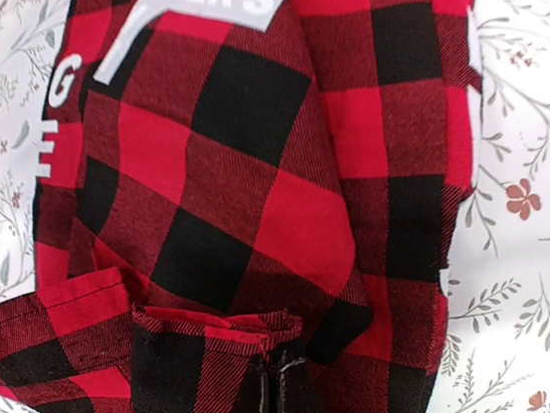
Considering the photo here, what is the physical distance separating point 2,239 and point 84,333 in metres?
0.160

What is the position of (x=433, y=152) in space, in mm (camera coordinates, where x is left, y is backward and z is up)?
(-57, -112, 19)

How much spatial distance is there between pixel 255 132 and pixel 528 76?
0.134 metres

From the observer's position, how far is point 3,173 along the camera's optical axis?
206 mm

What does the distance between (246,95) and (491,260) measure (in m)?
0.125

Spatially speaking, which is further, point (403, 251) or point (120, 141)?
point (120, 141)

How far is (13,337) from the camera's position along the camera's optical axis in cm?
10.6

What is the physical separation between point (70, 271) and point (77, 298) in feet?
0.190

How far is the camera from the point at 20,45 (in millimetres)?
210

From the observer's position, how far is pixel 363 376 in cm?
12.9

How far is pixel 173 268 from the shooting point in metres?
0.143

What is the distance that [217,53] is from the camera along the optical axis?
0.121m

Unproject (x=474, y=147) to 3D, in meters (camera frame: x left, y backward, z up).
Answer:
(-0.074, -0.109, 0.021)

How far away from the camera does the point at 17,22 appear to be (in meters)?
0.216

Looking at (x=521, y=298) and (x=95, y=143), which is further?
(x=95, y=143)

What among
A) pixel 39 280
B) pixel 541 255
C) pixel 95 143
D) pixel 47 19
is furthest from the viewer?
pixel 47 19

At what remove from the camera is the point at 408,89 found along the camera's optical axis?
0.393ft

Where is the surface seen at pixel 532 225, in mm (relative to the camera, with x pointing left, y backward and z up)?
(-116, -123, -10)

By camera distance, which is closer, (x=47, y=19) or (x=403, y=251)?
(x=403, y=251)

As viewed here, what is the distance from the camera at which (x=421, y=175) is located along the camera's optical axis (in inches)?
4.51

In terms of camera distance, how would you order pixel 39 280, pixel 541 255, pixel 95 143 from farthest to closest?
pixel 39 280
pixel 95 143
pixel 541 255

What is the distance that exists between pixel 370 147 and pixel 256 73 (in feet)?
0.170

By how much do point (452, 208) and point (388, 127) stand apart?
39mm
